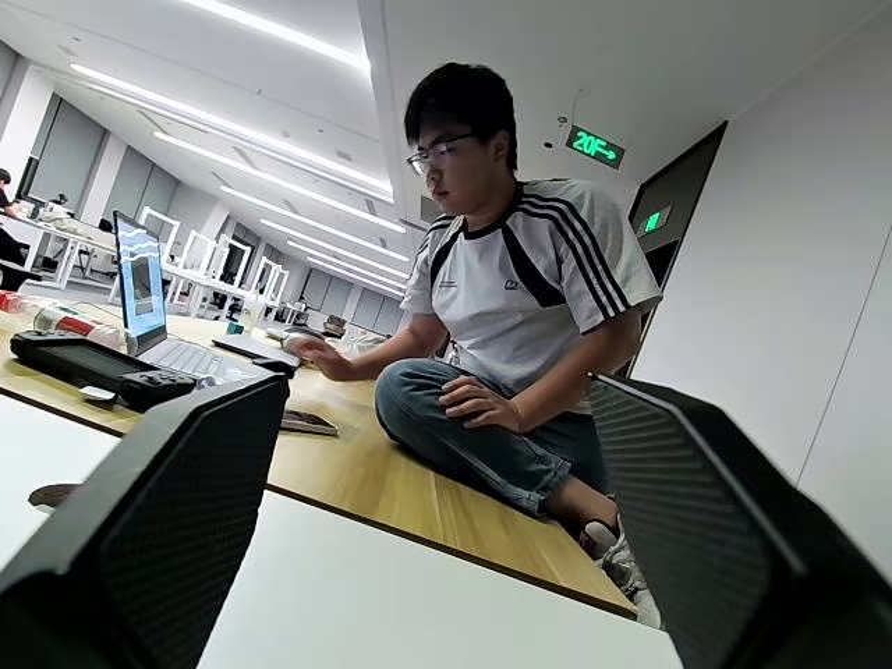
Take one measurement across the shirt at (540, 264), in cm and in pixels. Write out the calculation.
True span ≈ 42.0 cm
Edge pixels: (446, 326), (620, 213)
Span in the image = √((620 - 446)² + (326 - 213)²) = 207 px
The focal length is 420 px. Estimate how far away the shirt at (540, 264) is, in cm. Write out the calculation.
Distance = focal length × true span / span in the image = 420 × 42.0 / 207 = 85.2 cm
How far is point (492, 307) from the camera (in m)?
0.890
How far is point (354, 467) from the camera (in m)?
0.586
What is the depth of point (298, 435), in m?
0.628
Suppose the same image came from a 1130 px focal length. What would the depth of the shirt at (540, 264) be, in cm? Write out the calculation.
Distance = focal length × true span / span in the image = 1130 × 42.0 / 207 = 229.3 cm
